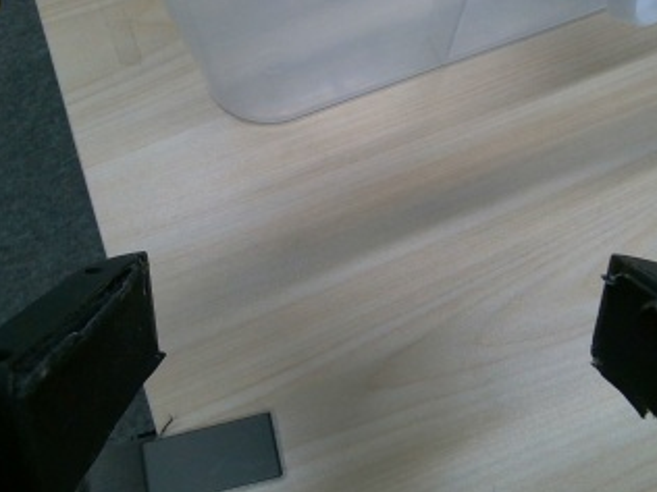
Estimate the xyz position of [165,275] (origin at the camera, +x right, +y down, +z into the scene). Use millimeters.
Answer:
(-61, 11, 169)

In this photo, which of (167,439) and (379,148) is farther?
(379,148)

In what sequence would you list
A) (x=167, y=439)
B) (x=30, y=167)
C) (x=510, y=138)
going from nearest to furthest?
1. (x=167, y=439)
2. (x=510, y=138)
3. (x=30, y=167)

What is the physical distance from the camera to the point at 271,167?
178mm

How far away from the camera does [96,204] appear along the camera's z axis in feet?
0.58

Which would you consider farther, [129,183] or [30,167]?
[30,167]

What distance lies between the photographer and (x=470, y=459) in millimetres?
148

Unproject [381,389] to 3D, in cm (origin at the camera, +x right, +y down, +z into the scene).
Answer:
(1.8, 4.9, 15.5)

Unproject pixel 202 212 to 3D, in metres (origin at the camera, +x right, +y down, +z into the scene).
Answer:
(-0.049, -0.013, 0.175)

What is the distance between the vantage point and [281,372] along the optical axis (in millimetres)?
158

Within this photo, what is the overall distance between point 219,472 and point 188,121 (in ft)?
0.44

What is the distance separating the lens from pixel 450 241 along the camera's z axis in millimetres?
167

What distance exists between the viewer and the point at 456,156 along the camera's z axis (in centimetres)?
17.6

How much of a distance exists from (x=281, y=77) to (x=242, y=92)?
0.054 ft

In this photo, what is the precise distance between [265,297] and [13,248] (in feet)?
2.79

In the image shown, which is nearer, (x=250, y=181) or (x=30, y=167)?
(x=250, y=181)

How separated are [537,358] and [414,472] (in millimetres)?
57

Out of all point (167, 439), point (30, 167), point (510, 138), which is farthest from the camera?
point (30, 167)

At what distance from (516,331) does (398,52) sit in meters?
0.11

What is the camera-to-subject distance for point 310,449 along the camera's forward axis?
0.15m

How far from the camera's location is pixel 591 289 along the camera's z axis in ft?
0.53

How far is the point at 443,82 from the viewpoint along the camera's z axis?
0.604 feet

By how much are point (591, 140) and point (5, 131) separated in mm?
1033
